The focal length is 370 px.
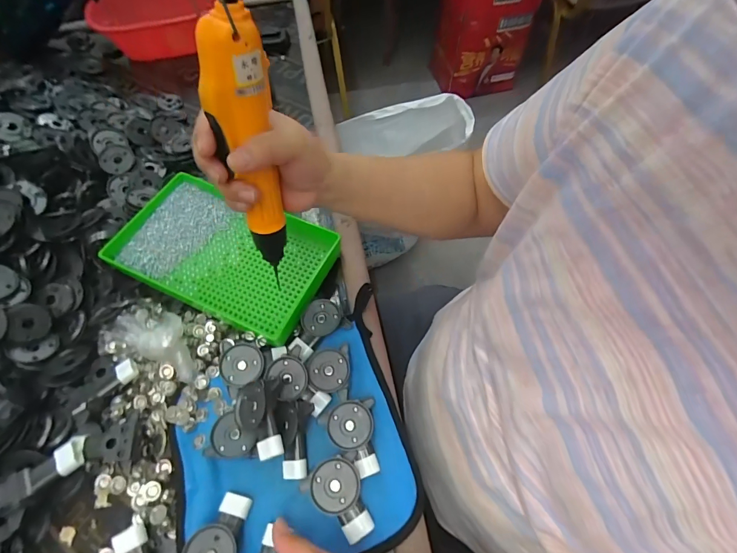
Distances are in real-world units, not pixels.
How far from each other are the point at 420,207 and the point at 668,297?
225 millimetres

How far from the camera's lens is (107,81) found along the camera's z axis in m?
0.68

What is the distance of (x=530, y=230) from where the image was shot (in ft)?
0.98

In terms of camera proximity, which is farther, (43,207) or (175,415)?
(43,207)

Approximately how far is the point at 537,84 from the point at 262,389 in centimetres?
239.7

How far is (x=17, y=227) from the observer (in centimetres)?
40.9

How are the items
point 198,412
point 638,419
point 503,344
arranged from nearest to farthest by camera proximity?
point 638,419, point 503,344, point 198,412

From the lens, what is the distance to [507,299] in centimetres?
29.9

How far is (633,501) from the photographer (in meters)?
0.21

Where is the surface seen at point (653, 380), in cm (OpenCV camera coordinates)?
(15.5, 5.7, 20.4)

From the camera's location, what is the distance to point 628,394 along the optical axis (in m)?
0.21

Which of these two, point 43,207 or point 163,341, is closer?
point 163,341

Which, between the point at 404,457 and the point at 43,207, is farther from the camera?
the point at 43,207

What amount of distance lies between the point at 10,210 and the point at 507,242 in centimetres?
52.4

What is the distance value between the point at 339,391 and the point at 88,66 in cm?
79.7

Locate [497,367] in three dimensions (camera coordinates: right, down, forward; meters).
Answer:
(0.108, 0.076, 0.312)

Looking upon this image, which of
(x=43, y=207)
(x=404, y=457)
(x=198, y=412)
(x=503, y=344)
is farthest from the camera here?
(x=43, y=207)

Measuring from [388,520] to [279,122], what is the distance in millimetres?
337

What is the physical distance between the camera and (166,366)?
399mm

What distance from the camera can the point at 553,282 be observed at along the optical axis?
0.863 feet

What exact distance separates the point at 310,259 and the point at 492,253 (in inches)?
8.45

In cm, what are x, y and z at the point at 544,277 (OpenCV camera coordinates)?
(12.8, 0.1, 27.0)

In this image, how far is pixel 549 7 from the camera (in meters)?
1.74
